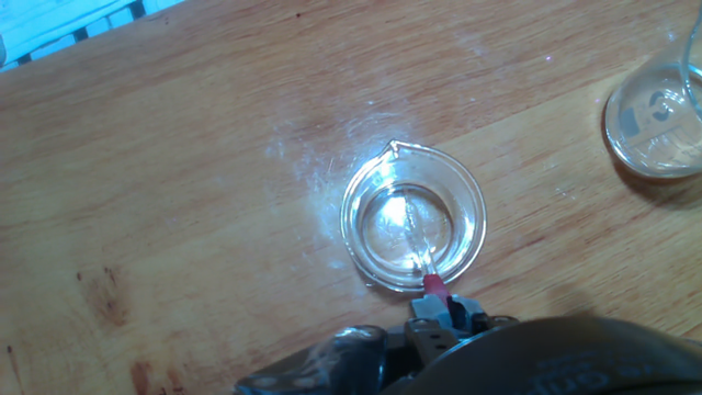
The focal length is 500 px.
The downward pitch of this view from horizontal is 81 deg.
